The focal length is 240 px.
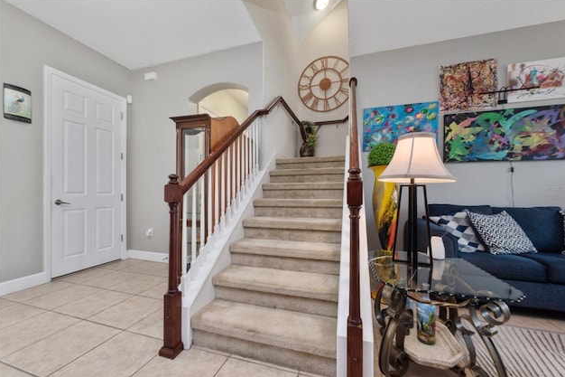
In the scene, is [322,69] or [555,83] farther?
[322,69]

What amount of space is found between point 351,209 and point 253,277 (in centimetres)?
94

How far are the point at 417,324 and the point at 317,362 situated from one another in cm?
64

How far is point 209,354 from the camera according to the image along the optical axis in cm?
146

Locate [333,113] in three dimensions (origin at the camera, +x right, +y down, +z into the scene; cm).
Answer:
(93, -136, 434)

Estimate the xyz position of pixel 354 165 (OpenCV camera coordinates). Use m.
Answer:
(0.44, -0.14, 1.46)

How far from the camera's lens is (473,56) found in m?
2.84

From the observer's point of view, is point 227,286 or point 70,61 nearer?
point 227,286

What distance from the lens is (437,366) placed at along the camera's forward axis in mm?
1217

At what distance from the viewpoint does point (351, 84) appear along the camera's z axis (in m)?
2.75

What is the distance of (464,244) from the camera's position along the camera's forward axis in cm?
227

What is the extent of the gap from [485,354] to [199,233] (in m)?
2.52

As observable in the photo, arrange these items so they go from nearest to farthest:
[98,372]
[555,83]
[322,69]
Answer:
[98,372]
[555,83]
[322,69]

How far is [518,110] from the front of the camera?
2.65m

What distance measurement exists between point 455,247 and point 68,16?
4.50 meters

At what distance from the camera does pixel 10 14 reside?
2.42m

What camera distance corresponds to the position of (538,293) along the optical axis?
6.29ft

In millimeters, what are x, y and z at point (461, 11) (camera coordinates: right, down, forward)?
(1896, -1872, 2518)

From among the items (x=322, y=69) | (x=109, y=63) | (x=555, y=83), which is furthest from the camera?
(x=322, y=69)

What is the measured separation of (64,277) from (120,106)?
233 cm

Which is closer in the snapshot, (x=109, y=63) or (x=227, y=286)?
(x=227, y=286)

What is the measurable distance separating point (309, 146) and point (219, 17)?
2127 millimetres

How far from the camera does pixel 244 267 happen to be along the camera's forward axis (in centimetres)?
196
